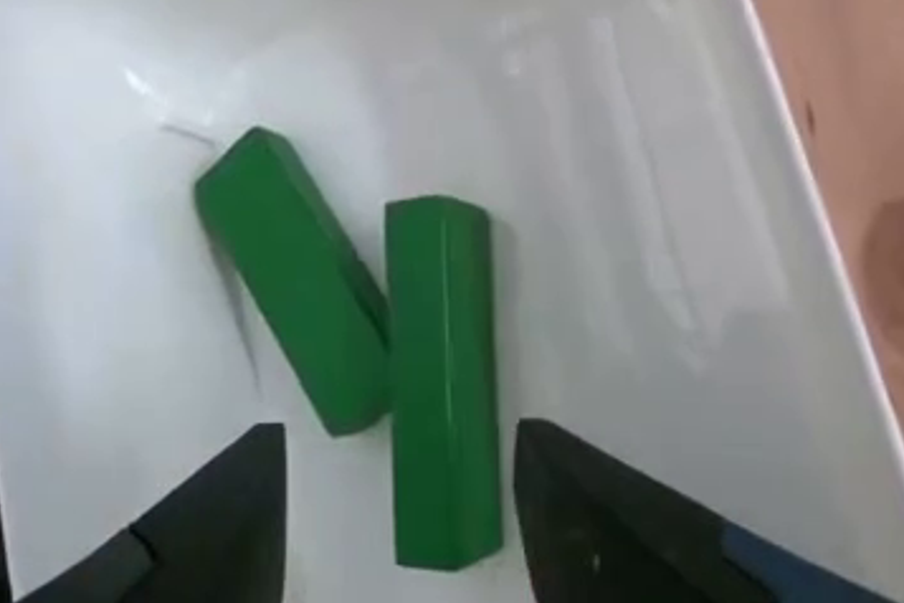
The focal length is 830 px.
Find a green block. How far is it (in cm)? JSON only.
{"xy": [269, 219], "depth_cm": 20.2}
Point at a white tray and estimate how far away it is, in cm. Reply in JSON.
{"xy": [472, 16], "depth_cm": 19.0}
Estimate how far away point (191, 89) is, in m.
0.21
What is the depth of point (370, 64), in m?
0.20
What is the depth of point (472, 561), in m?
0.17
